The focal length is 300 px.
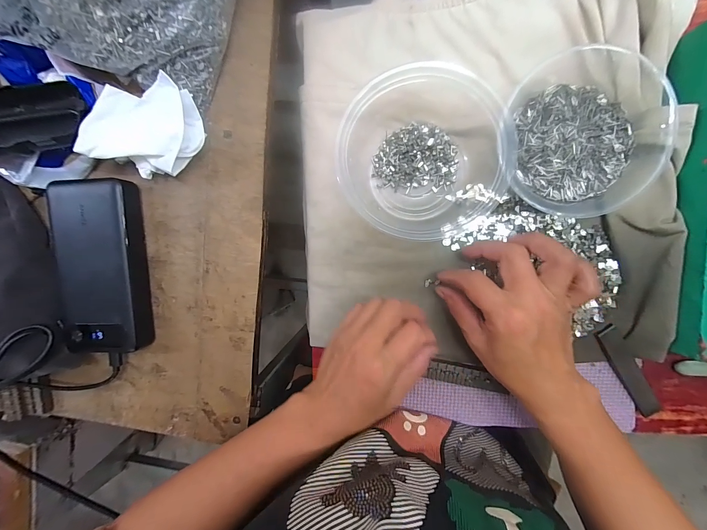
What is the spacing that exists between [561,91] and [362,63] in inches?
6.85

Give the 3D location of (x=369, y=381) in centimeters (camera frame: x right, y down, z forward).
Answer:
(1.2, 8.5, 22.0)

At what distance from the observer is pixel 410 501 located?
19.5 cm

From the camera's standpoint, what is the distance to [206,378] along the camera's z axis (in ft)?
0.97

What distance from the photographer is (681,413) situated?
11.38 inches

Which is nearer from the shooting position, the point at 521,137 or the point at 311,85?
the point at 521,137

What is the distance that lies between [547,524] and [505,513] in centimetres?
3.0

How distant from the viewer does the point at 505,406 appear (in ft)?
0.97

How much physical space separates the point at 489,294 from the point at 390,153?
0.16m

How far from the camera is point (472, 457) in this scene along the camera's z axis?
284 mm

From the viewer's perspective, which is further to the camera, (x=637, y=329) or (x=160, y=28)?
(x=637, y=329)

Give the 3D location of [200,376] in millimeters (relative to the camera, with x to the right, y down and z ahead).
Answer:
(-149, 108, 295)

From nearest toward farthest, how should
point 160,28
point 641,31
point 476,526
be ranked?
point 476,526 → point 160,28 → point 641,31

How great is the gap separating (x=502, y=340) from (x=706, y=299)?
161 millimetres

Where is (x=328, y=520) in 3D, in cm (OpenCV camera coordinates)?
(-1.5, 14.9, 17.7)

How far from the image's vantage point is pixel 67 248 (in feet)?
0.88

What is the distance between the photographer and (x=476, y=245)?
9.97 inches

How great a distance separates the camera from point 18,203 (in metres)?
0.28

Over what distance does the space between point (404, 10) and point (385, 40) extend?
1.27 inches

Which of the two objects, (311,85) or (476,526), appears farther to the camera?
(311,85)

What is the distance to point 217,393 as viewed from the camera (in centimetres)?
29.7

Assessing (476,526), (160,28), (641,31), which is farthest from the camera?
(641,31)

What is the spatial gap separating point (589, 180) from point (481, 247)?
0.10 m
